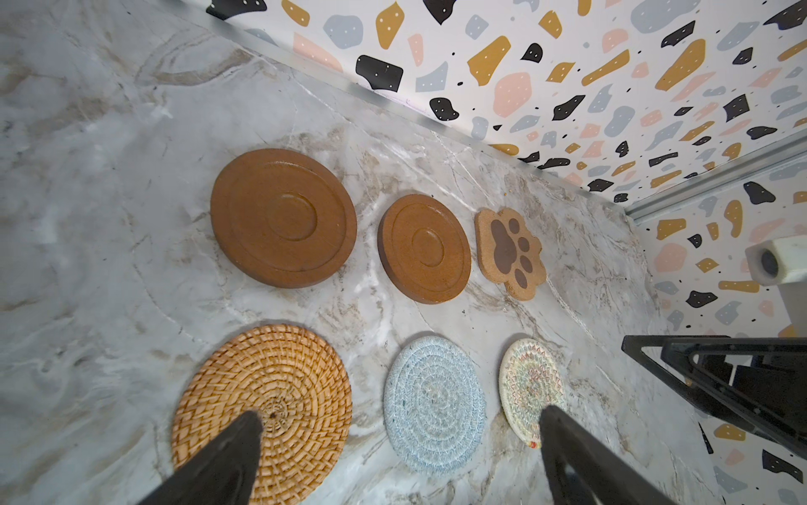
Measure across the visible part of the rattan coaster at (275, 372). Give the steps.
True size ≈ 10.7 cm
Opposite edges: (194, 376), (343, 447)
Apparent size = √((343 − 194)² + (447 − 376)²) = 165 px
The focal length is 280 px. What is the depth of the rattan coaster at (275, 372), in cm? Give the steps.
Distance = focal length × true size ÷ apparent size = 280 × 10.7 ÷ 165 = 18.2 cm
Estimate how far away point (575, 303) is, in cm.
41.5
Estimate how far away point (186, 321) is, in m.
0.181
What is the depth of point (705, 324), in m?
0.562
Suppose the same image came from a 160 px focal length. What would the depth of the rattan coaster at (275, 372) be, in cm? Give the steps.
Distance = focal length × true size ÷ apparent size = 160 × 10.7 ÷ 165 = 10.4 cm
